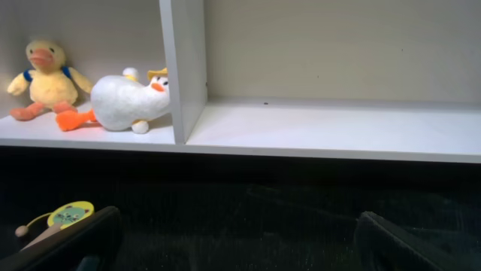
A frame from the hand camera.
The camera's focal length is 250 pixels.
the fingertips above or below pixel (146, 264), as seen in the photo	above
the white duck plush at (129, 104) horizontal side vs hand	left
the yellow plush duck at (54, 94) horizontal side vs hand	left
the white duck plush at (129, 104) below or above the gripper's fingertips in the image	above
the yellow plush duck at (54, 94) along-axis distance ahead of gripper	30 cm
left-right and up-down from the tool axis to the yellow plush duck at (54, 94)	left 30 cm, down 5 cm
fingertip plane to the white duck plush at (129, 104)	25 cm
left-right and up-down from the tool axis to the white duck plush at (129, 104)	left 16 cm, down 5 cm
